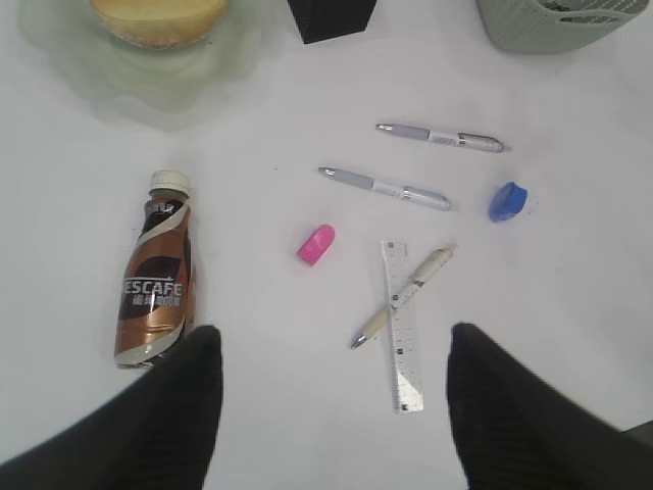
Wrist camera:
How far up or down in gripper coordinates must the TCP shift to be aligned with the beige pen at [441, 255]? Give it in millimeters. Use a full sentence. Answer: The up/down move of the end effector in its own frame that lines it up with the beige pen at [441, 255] is 129 millimeters down.
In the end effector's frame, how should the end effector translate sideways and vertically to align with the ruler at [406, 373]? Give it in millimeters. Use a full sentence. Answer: To line the gripper up with the ruler at [406, 373] in its own frame, it should move 69 millimeters right and 220 millimeters down.
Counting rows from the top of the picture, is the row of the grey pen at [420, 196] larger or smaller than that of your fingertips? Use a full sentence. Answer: The row number is smaller for the grey pen at [420, 196].
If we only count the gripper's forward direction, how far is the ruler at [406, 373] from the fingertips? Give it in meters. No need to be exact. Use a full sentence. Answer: The forward offset of the ruler at [406, 373] from the gripper's fingertips along the approach axis is 0.29 meters.
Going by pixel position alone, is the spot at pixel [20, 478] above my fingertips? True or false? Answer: False.
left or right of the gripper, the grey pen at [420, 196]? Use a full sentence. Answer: To reach the grey pen at [420, 196], the hand has to go right.
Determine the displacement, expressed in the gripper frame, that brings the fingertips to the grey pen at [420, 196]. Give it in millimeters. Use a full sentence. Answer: The fingertips will meet the grey pen at [420, 196] after a gripper-frame move of 89 millimeters right, 79 millimeters down and 380 millimeters forward.
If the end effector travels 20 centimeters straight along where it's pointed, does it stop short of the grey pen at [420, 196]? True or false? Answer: True
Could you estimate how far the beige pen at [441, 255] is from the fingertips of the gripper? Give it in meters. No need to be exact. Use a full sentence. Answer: Distance from the claw tips to the beige pen at [441, 255] is estimated at 0.39 meters.
